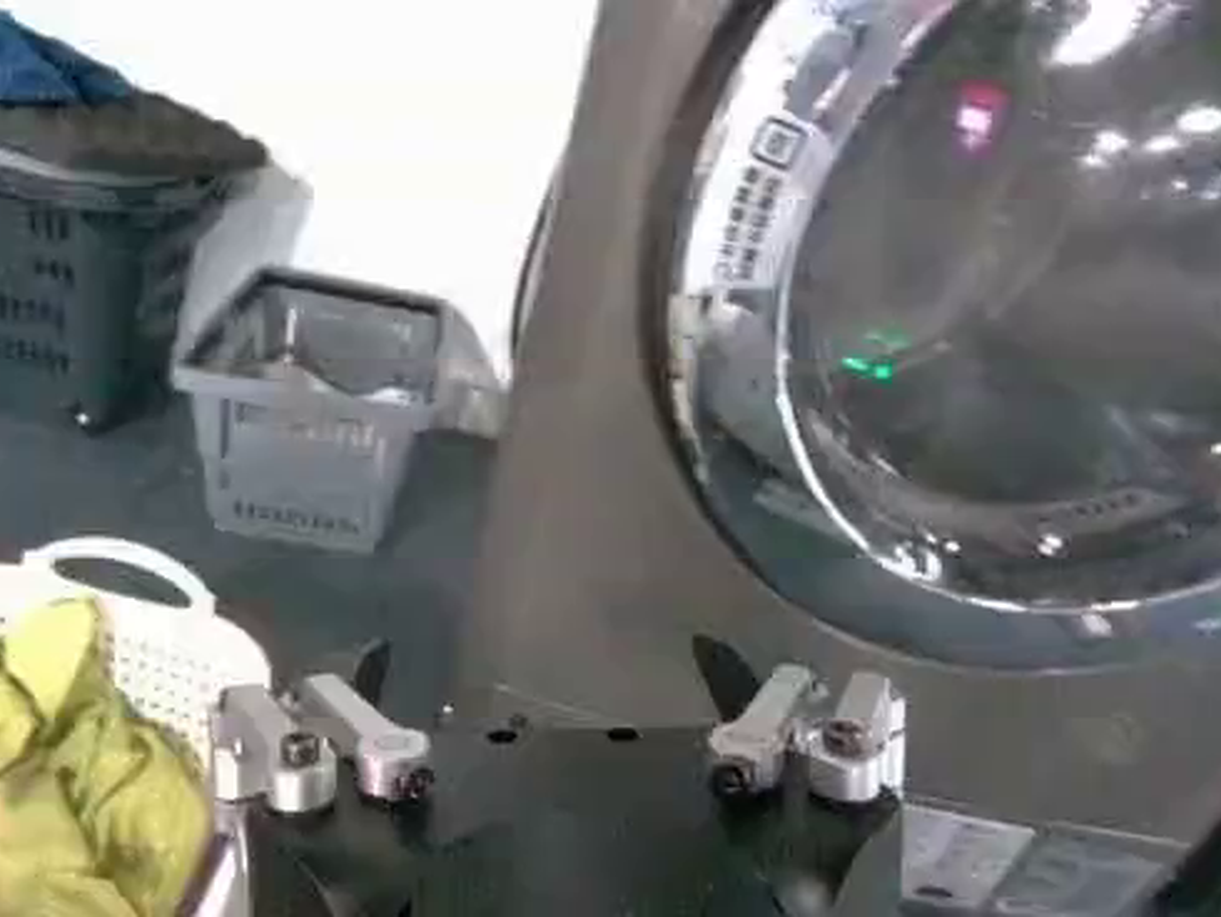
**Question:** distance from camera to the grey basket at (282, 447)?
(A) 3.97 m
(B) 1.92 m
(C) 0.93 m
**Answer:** (C)

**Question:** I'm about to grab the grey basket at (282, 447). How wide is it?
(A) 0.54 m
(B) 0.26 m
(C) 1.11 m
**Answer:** (B)

